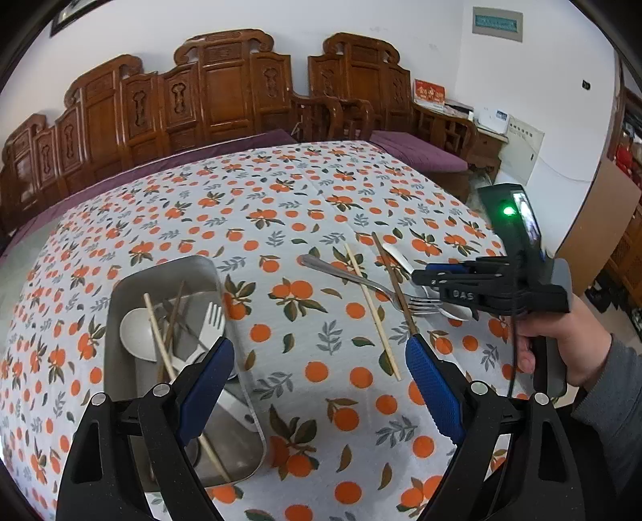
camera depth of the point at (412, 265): 31.1 cm
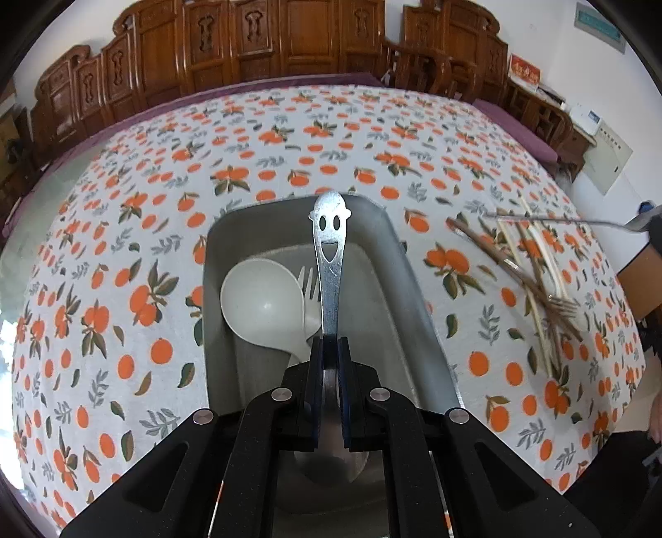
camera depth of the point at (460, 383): 16.1 cm
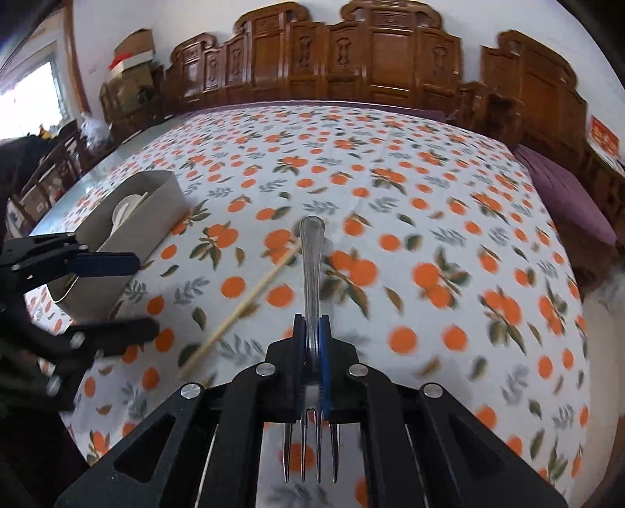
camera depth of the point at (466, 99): 55.4 cm
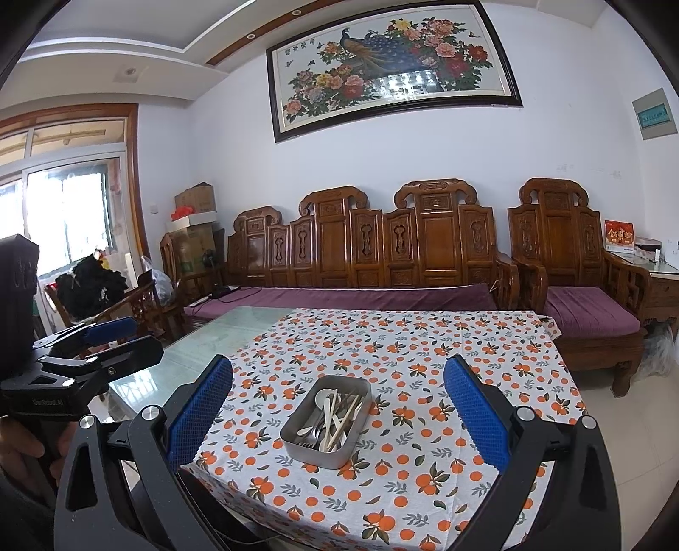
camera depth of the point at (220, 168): 212.2 cm
